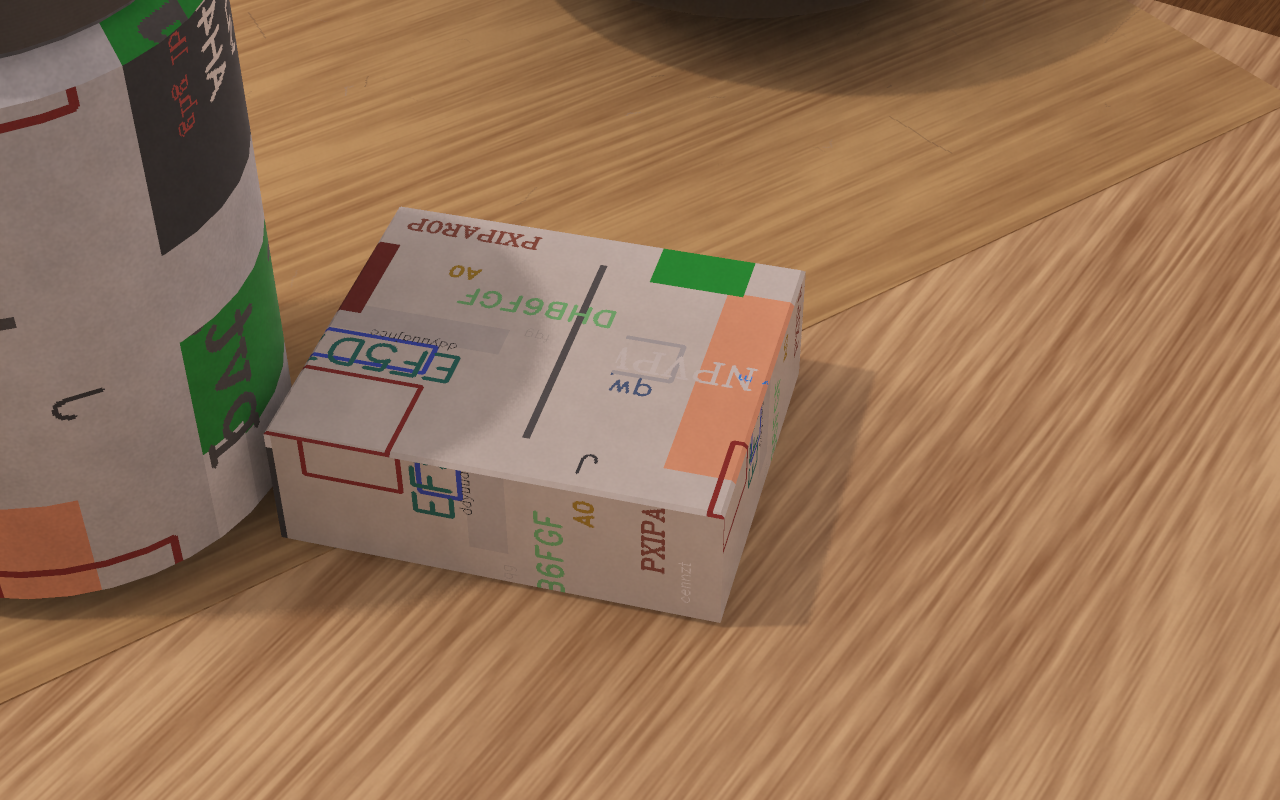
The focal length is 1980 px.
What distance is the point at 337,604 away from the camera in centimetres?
37.8

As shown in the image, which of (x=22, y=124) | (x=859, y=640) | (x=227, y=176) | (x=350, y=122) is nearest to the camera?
(x=22, y=124)

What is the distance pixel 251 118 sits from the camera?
50.0 cm

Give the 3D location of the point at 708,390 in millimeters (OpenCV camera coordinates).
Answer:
(13, -2, 379)

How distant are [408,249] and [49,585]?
100mm

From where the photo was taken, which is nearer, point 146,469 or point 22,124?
point 22,124

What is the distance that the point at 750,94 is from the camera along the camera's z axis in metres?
0.508

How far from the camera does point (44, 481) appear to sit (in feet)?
1.152

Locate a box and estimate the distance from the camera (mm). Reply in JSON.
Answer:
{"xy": [543, 411], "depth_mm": 374}

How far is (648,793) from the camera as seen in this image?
34.4 centimetres

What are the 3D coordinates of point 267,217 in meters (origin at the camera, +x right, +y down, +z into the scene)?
(-0.088, -0.043, 0.469)

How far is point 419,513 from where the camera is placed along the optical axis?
37.4 cm

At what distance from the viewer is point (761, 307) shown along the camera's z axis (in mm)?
397

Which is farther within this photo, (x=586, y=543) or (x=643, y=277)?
(x=643, y=277)

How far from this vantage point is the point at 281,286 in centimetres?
45.0

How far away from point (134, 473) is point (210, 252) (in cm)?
4.4

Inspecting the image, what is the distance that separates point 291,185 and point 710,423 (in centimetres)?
15.6

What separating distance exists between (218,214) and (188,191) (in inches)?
0.45
